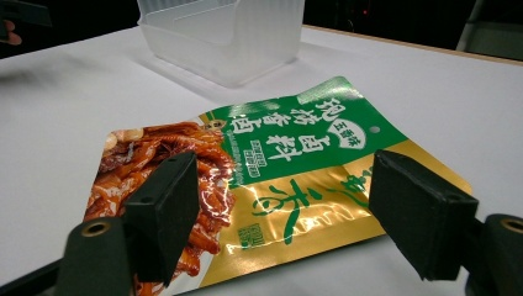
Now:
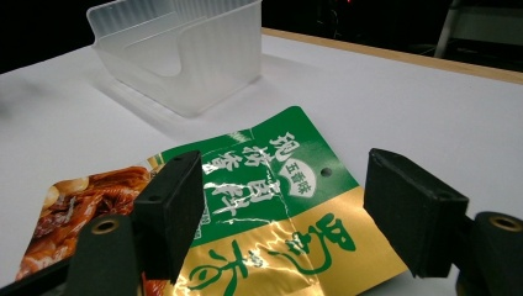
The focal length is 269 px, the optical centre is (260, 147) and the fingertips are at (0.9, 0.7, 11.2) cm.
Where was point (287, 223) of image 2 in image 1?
[340, 168]
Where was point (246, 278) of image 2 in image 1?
[307, 207]
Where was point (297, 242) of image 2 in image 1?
[353, 183]
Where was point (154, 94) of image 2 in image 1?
[196, 68]
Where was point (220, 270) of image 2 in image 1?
[282, 201]
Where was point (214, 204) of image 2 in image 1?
[268, 151]
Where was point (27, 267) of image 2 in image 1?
[97, 193]
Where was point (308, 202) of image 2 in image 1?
[359, 153]
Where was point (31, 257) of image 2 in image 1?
[99, 186]
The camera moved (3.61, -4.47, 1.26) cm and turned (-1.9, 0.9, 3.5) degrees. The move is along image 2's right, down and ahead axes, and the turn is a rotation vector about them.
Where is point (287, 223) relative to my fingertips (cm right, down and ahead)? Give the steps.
In image 1: (340, 168)
Lens distortion: small
Without the rotation = (340, 168) rotated by (1.9, -0.9, -3.5) degrees = (336, 154)
Disparity in y = 154 − 223 = -69 px
Pixels from centre = 154 − 147 = 7 px
Depth = (focal length × move down − pixels from centre × move ahead) ÷ disparity = (269 × (-4.47) − 7 × 1.26) ÷ (-69) = (-1202.43 − 8.82) ÷ (-69) = -1211.25 ÷ (-69) = 17.6 cm
Right of the camera = (x − centre x) × depth ÷ focal length = (287 − 260) × 17.6 ÷ 269 = 1.8 cm
Down from the camera = (y − centre y) × depth ÷ focal length = (223 − 147) × 17.6 ÷ 269 = 5.0 cm
Offset = (right, down, depth) − fingertips = (1.8, 5.0, 17.6) − (0.9, 0.7, 11.2) = (0.9, 4.3, 6.4) cm
Between the fingers? no
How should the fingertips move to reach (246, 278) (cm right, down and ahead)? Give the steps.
In image 1: (307, 207)
Lens distortion: small
Without the rotation = (307, 207) rotated by (1.9, -0.9, -3.5) degrees = (306, 195)
Disparity in y = 195 − 278 = -83 px
Pixels from centre = 195 − 147 = 48 px
Depth = (focal length × move down − pixels from centre × move ahead) ÷ disparity = (269 × (-4.47) − 48 × 1.26) ÷ (-83) = (-1202.43 − 60.48) ÷ (-83) = -1262.91 ÷ (-83) = 15.2 cm
Right of the camera = (x − centre x) × depth ÷ focal length = (246 − 260) × 15.2 ÷ 269 = -0.8 cm
Down from the camera = (y − centre y) × depth ÷ focal length = (278 − 147) × 15.2 ÷ 269 = 7.4 cm
Offset = (right, down, depth) − fingertips = (-0.8, 7.4, 15.2) − (0.9, 0.7, 11.2) = (-1.7, 6.7, 4.0) cm
Between the fingers? no
